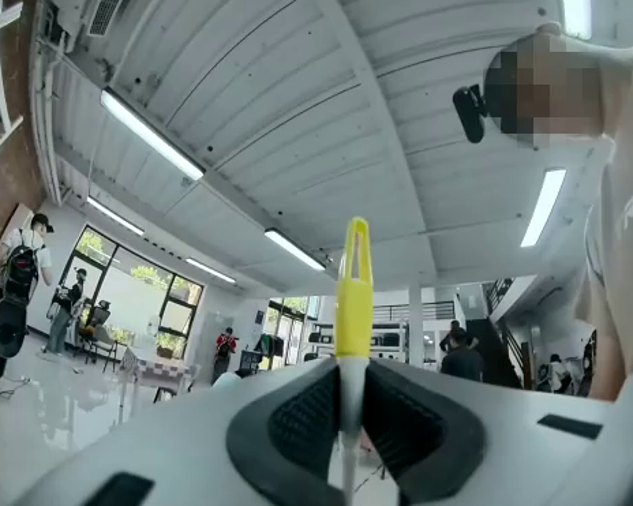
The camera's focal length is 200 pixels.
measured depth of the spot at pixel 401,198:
216 cm
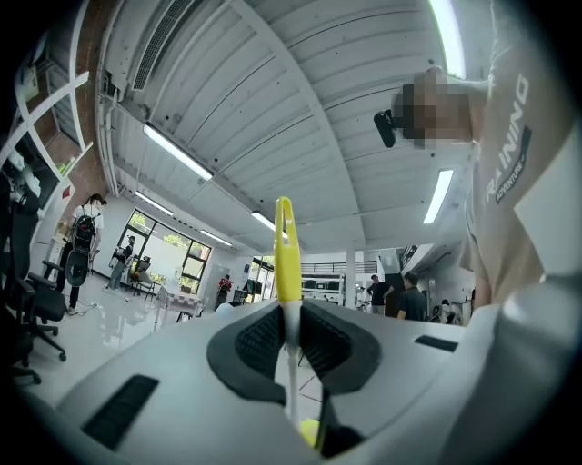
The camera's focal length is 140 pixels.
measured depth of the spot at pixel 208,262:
525 cm
